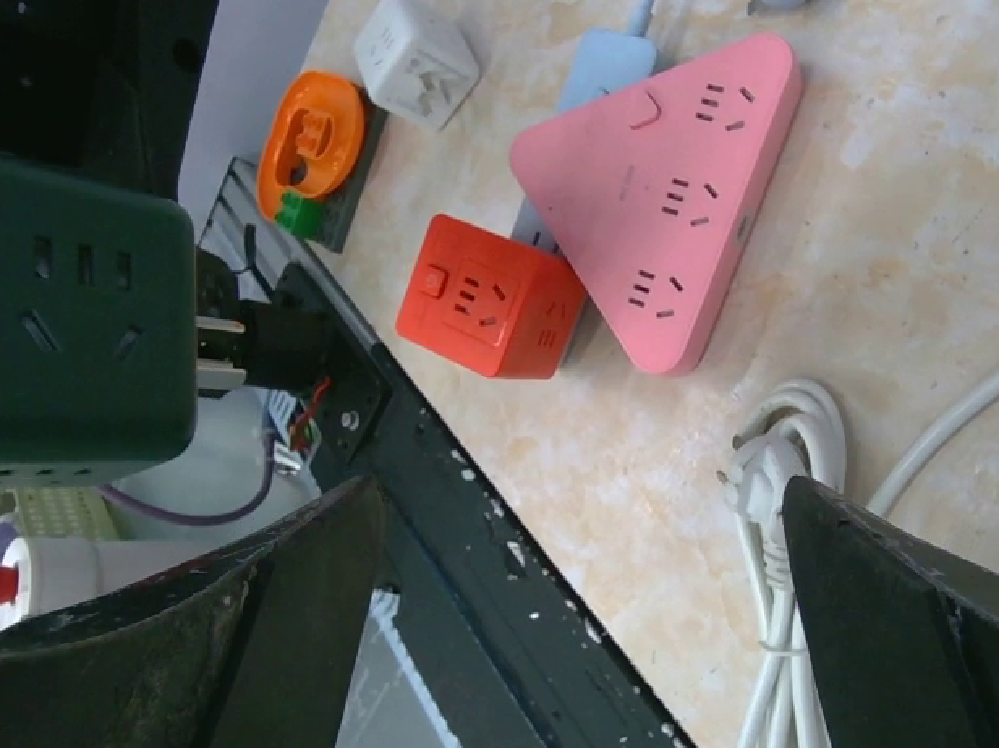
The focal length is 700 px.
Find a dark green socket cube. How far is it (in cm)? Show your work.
Pixel: (55, 300)
Endpoints: (55, 172), (55, 484)
Span in the image = 484 − 172 = 312 px
True span ≈ 5.9 cm
Depth = focal length × true span / span in the image = 700 × 5.9 / 312 = 13.2 cm
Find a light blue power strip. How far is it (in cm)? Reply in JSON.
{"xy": [614, 60], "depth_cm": 34.3}
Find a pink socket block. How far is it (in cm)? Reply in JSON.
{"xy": [643, 170], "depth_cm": 30.7}
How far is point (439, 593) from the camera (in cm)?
41.6
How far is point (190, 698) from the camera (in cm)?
7.7
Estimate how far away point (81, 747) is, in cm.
6.1
